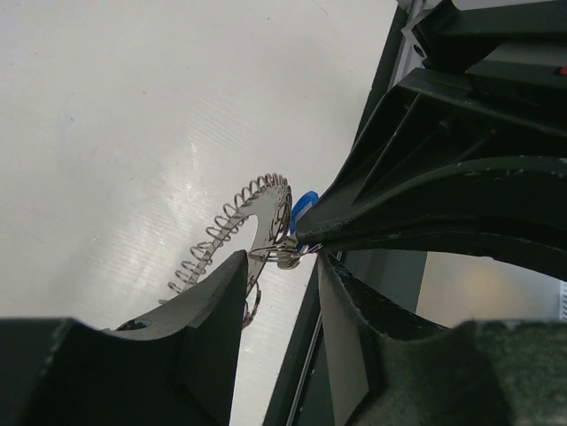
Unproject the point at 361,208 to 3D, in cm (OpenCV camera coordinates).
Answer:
(3.0, -0.4, 13.8)

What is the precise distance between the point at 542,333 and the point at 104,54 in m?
0.436

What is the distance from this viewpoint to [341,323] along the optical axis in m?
0.090

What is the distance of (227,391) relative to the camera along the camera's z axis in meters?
0.101

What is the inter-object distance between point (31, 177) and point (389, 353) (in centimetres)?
36.3

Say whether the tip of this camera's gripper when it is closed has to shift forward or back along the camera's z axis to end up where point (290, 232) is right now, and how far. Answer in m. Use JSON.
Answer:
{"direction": "forward", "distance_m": 0.024}

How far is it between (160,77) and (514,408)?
1.403ft

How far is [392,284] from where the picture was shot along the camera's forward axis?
0.467 m

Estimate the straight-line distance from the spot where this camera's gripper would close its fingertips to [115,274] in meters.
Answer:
0.239

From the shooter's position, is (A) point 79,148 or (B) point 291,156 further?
(B) point 291,156

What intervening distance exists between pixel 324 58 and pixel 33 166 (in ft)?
1.282

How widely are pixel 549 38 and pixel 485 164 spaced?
33 mm

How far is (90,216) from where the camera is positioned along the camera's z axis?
1.069ft

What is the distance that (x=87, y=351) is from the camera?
37mm

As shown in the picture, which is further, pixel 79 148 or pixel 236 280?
pixel 79 148

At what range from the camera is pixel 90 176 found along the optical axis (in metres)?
0.333

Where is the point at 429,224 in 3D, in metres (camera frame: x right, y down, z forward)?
(0.050, 0.002, 0.120)

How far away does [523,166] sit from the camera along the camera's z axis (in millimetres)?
77

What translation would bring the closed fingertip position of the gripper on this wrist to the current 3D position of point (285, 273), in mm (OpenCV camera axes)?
(2, 47, 255)

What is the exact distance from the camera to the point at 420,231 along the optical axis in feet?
0.404

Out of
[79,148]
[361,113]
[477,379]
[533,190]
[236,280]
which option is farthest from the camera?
[361,113]

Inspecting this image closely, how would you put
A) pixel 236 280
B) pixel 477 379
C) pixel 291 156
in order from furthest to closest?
pixel 291 156 > pixel 236 280 > pixel 477 379

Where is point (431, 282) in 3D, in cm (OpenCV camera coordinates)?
(21.0, 9.2, 50.0)

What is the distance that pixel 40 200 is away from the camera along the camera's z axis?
1.019 feet

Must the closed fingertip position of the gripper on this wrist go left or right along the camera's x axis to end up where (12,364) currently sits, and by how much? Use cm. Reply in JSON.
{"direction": "left", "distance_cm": 2.3}

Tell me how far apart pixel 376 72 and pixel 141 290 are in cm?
46.7

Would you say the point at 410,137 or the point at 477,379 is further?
the point at 410,137
